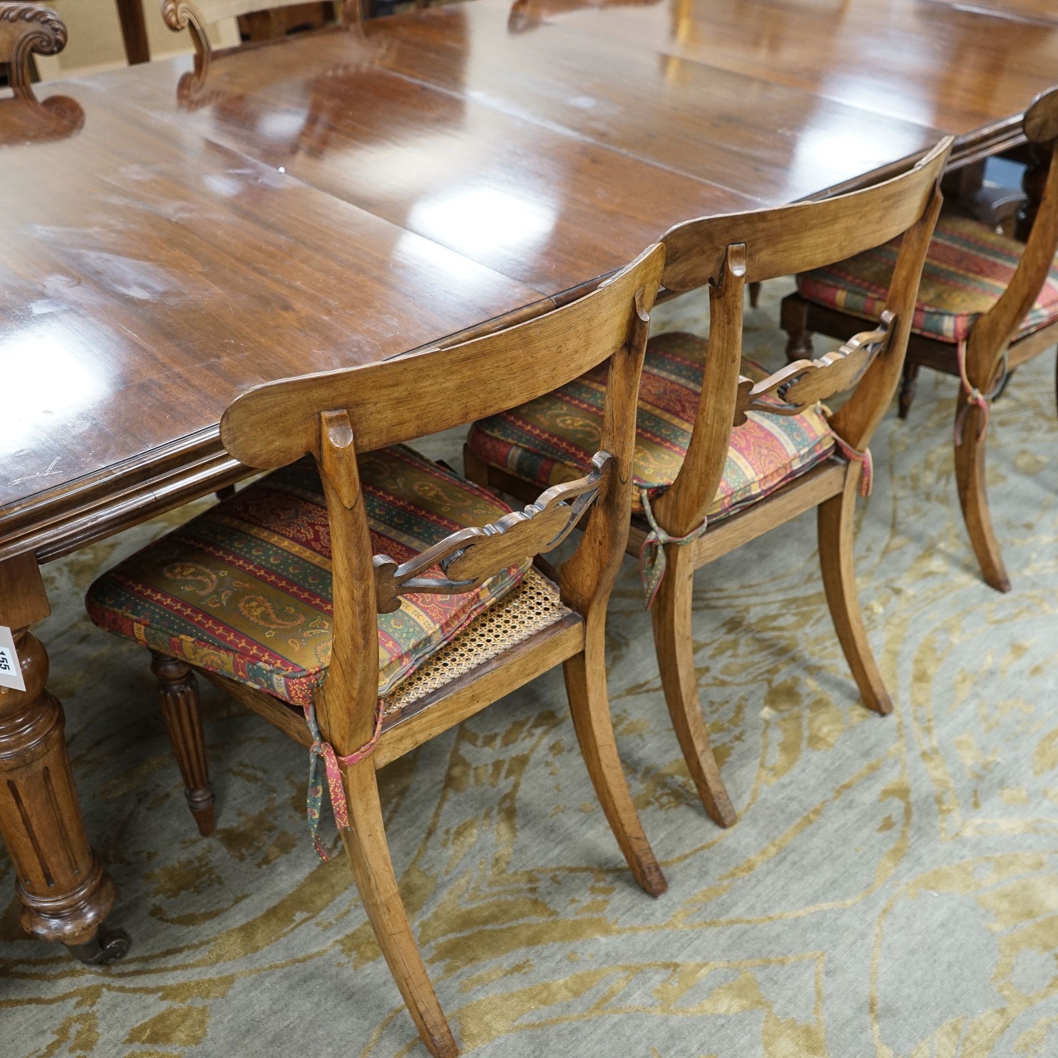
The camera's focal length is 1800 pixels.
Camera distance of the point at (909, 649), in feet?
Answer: 8.9 feet
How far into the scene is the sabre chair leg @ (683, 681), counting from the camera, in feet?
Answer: 7.7 feet
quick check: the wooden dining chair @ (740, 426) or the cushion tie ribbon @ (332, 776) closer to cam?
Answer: the cushion tie ribbon
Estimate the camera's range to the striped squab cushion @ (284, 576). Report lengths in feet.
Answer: 6.6 feet
